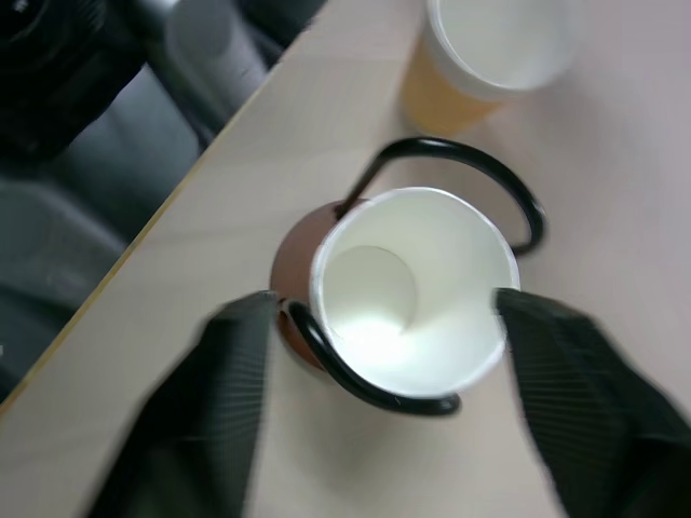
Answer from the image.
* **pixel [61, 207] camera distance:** 15 inches
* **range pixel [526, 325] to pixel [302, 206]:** 7 inches
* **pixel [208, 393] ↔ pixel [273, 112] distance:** 9 inches
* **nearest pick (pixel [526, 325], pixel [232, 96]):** pixel [526, 325]
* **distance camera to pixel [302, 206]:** 10 inches
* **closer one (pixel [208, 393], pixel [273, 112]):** pixel [208, 393]
